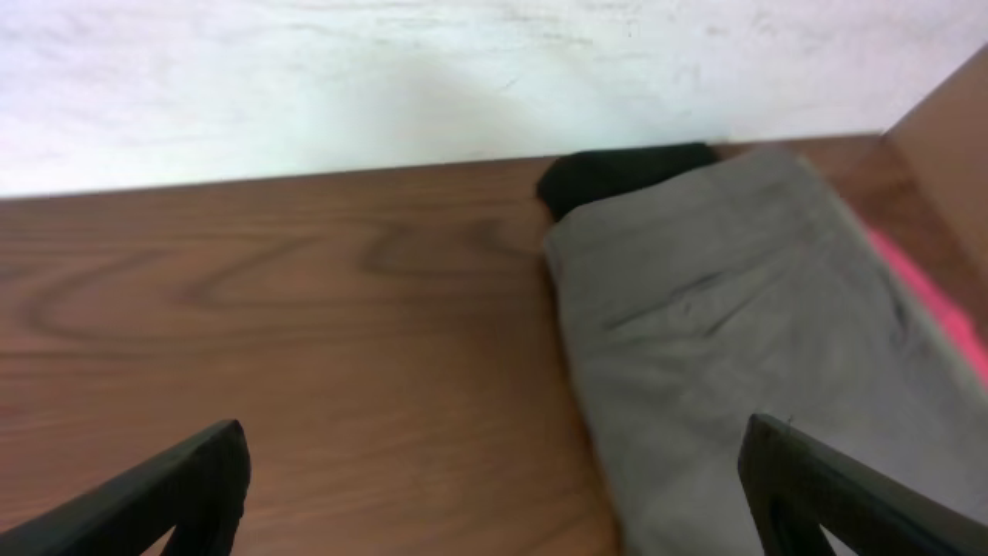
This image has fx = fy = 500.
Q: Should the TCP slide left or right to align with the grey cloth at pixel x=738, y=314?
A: right
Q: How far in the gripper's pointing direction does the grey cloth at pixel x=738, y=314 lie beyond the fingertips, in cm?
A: 24.1 centimetres
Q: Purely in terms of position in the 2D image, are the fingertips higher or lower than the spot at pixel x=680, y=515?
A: higher
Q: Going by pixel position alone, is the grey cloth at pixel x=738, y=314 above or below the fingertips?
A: above
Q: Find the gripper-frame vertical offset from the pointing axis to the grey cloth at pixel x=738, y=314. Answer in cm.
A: down: 10.1 centimetres
